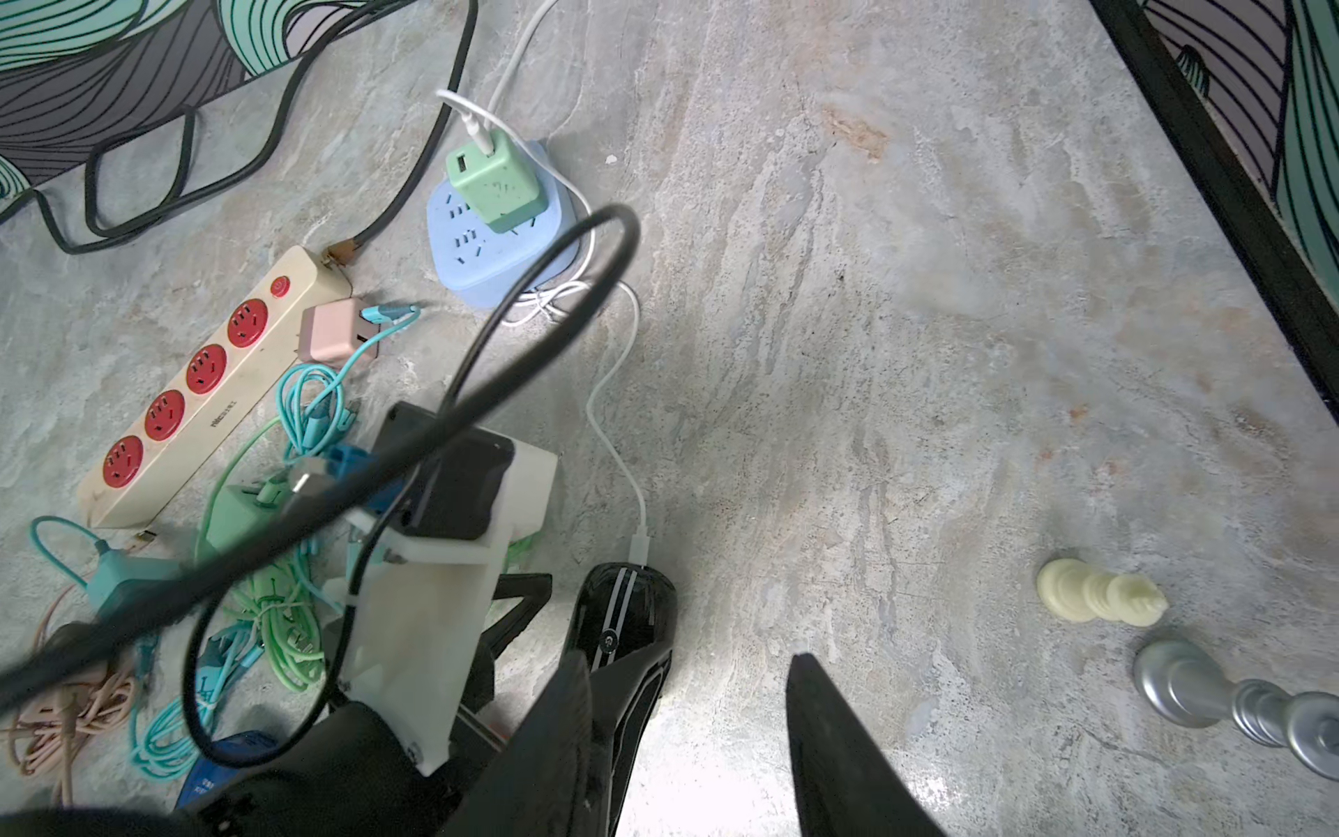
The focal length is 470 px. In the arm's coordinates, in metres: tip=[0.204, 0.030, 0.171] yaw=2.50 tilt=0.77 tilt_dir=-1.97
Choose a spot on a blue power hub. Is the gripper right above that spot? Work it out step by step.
Blue power hub: pixel (481, 259)
Spot straight below the gripper: (755, 604)
Offset right in the image ≈ -0.172 m
Offset up in the image ≈ 0.202 m
Image right, in the arm's axes = (cos(yaw), sin(yaw)) = (cos(2.50), sin(2.50)) = (-0.801, 0.598)
Image up, in the arm's axes = (-sin(yaw), cos(yaw)) = (-0.598, -0.801)
Move = offset right × image right + offset up × image up = -0.172 × (-0.801, 0.598) + 0.202 × (-0.598, -0.801) = (0.017, -0.265) m
Target = tip + move = (0.204, 0.030) + (0.017, -0.265) = (0.221, -0.235) m
Length of the move = √(0.017² + (-0.265)²) = 0.266 m
Lined up (within 0.02 m)? 0.266 ≥ 0.02, so no
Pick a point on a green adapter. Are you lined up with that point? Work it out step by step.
Green adapter: pixel (495, 181)
Spot straight below the gripper: (755, 604)
Offset right in the image ≈ -0.142 m
Offset up in the image ≈ 0.226 m
Image right, in the arm's axes = (cos(yaw), sin(yaw)) = (cos(2.50), sin(2.50)) = (-0.801, 0.598)
Image up, in the arm's axes = (-sin(yaw), cos(yaw)) = (-0.598, -0.801)
Move = offset right × image right + offset up × image up = -0.142 × (-0.801, 0.598) + 0.226 × (-0.598, -0.801) = (-0.021, -0.266) m
Target = tip + move = (0.204, 0.030) + (-0.021, -0.266) = (0.183, -0.236) m
Length of the move = √((-0.021)² + (-0.266)²) = 0.267 m
Lined up (within 0.02 m)? 0.267 ≥ 0.02, so no
